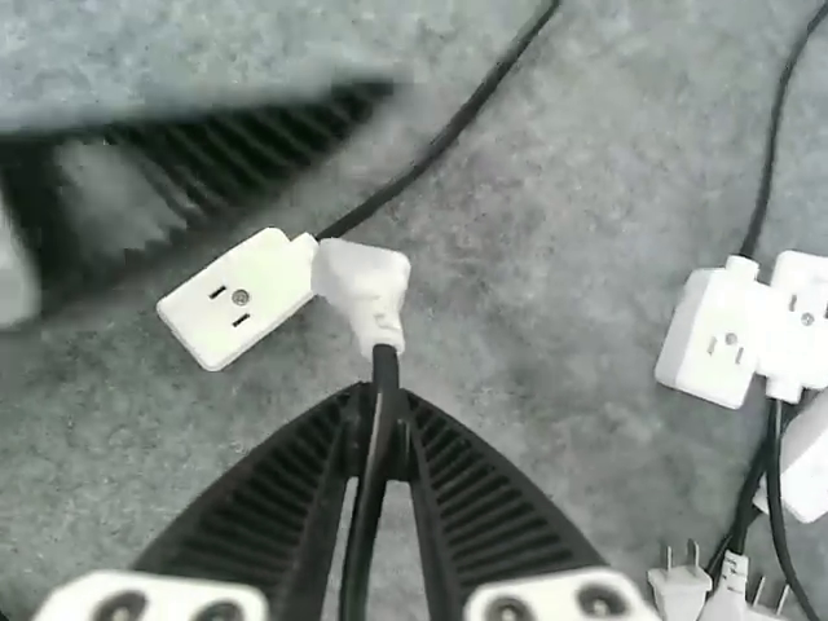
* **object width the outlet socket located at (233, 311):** 3.0 cm
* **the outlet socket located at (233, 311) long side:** 5.6 cm
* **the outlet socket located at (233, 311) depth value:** 19.5 cm
